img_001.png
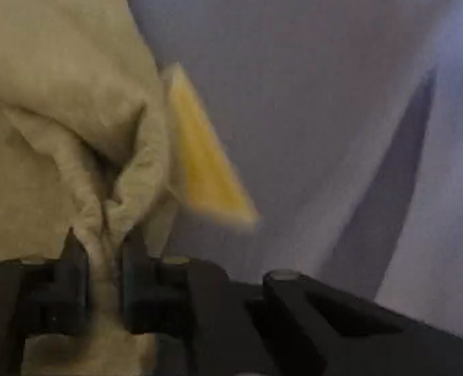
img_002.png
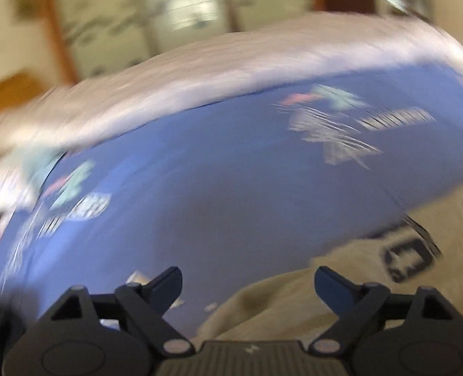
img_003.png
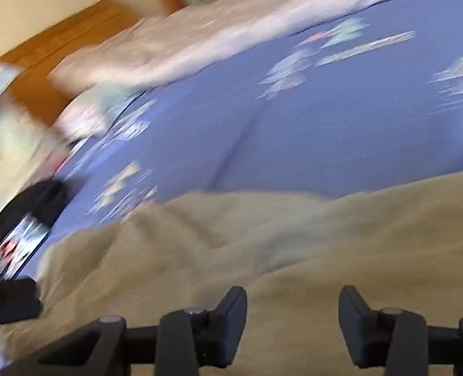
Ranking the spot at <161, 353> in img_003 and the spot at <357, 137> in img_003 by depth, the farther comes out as the spot at <357, 137> in img_003.
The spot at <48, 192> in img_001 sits 14.0 centimeters from the camera.
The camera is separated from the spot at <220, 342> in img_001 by 7.1 centimeters.
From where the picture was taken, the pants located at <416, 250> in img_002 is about 16.8 centimeters away.
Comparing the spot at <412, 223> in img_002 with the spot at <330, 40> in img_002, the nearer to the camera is the spot at <412, 223> in img_002.
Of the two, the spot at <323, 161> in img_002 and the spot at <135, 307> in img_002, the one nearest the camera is the spot at <135, 307> in img_002.
